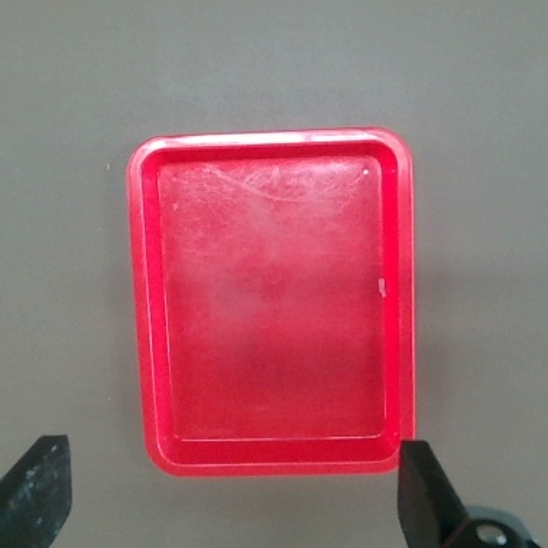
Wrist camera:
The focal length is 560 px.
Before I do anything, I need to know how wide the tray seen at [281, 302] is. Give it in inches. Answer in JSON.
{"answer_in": 10.5}

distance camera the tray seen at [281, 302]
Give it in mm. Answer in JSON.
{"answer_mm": 559}

